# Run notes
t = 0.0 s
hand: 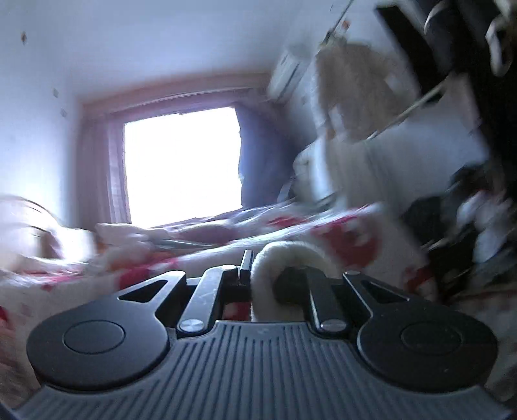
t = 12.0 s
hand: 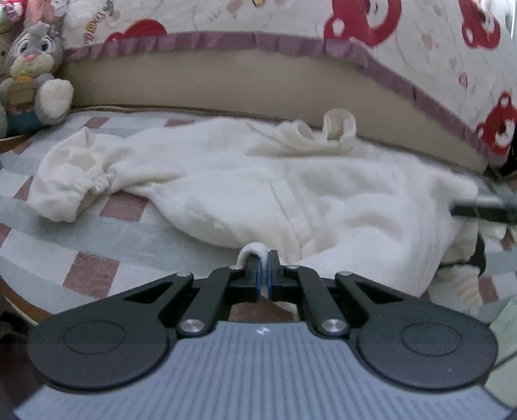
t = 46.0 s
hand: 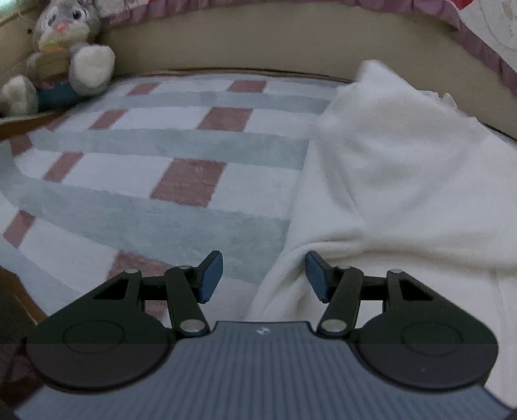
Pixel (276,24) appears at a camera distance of 0.4 meters.
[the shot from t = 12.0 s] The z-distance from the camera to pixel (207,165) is 0.4 meters.
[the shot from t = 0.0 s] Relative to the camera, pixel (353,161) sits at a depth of 1.5 meters.
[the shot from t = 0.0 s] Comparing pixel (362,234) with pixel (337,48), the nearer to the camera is pixel (362,234).
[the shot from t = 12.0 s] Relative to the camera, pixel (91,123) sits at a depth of 0.5 meters.
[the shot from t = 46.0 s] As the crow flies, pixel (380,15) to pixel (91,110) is 0.6 meters.
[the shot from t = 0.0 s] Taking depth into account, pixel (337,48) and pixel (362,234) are 1.1 meters apart.
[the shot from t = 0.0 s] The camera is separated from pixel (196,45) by 2.2 meters.
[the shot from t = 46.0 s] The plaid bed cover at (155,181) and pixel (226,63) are 0.4 meters apart.
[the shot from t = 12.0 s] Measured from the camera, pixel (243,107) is 0.6 meters away.
